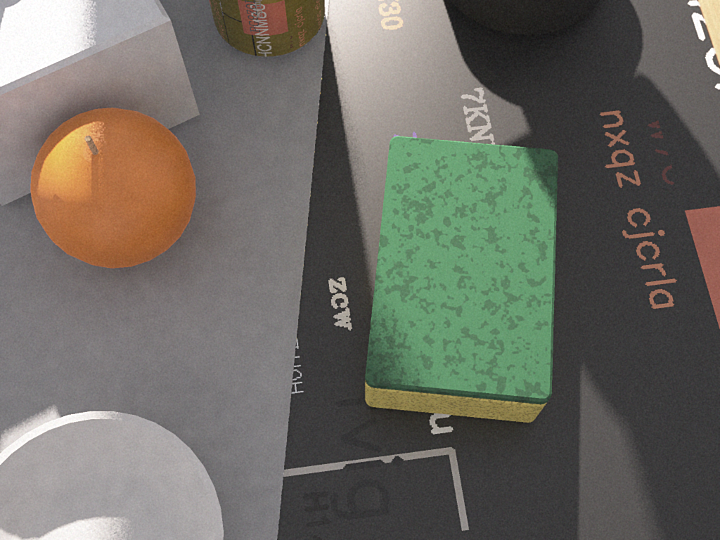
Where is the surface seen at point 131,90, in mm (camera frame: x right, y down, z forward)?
(-94, -74, 384)

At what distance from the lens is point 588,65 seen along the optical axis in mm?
436

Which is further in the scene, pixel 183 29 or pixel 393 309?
pixel 183 29

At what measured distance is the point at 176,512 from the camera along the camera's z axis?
35.3 cm

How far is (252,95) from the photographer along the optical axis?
0.430 m

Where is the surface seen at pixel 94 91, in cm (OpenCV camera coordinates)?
(-10.6, -7.2, 37.3)

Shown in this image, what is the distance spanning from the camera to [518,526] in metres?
0.357

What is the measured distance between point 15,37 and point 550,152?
213 millimetres

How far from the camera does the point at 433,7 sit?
0.449m

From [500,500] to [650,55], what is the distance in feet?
0.723

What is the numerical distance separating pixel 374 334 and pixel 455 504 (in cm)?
7.5

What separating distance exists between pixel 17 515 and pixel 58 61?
0.561 ft

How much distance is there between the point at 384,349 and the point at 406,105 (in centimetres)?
13.4

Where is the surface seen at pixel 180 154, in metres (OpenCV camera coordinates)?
(-0.071, -0.046, 0.370)

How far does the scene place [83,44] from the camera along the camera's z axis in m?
0.354

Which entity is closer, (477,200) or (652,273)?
(477,200)

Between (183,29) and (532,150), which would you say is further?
(183,29)

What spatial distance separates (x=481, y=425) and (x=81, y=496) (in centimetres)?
15.8

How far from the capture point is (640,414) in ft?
1.225

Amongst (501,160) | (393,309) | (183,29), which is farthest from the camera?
(183,29)

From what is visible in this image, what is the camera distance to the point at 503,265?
35.9cm

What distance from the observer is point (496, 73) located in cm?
43.5

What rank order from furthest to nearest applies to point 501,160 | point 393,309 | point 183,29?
point 183,29, point 501,160, point 393,309
